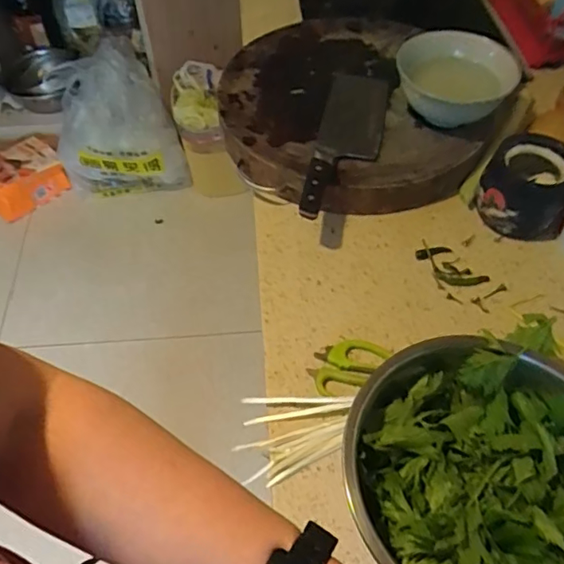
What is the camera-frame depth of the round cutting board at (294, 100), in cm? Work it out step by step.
Opposite edges: (217, 103), (515, 103)
Real size across the line of sight ≈ 43.4 cm
Size in the image = 515 - 217 = 298 px
Focal length ≈ 540 px
Distance = focal length · real size / size in the image = 540 · 43.4 / 298 = 78.6 cm
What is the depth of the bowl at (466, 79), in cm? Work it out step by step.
Opposite edges: (399, 78), (521, 78)
Real size across the line of sight ≈ 16.4 cm
Size in the image = 521 - 399 = 122 px
Distance = focal length · real size / size in the image = 540 · 16.4 / 122 = 72.6 cm
